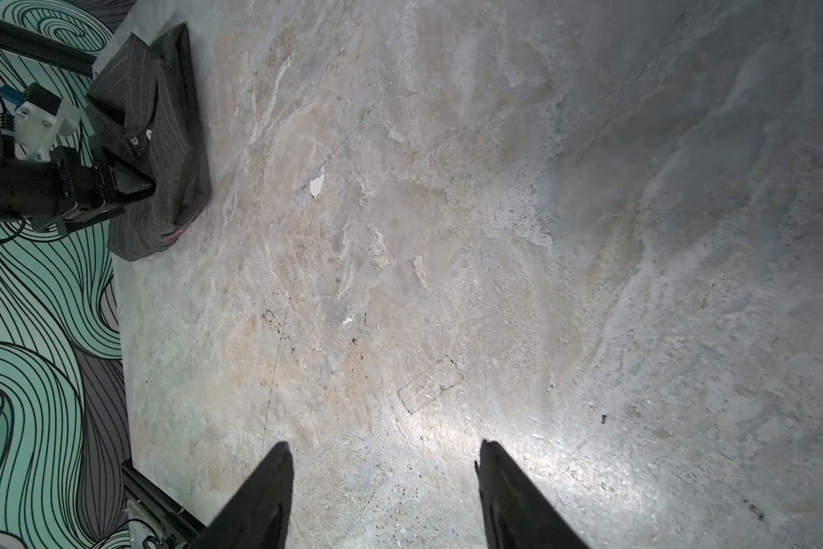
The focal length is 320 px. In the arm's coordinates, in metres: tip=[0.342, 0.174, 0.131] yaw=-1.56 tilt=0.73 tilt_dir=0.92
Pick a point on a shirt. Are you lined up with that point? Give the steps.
Shirt: at (170, 127)
Where the gripper would land, going straight down: (496, 357)
Gap right in the image ≈ -0.368 m
Gap up in the image ≈ 0.206 m
Image right, in the arm's axes = (cos(yaw), sin(yaw)) = (cos(-1.56), sin(-1.56)) = (0.011, -1.000)
Image up, in the arm's axes = (-sin(yaw), cos(yaw)) = (1.000, 0.011)
Move = gap right × image right + gap up × image up = -0.368 × (0.011, -1.000) + 0.206 × (1.000, 0.011) = (0.202, 0.370) m
Goal = tip + move = (0.342, 0.174) + (0.202, 0.370) = (0.544, 0.544) m
Distance to move = √(0.202² + 0.370²) = 0.422 m
Lined up (within 0.02 m)? 0.422 ≥ 0.02, so no
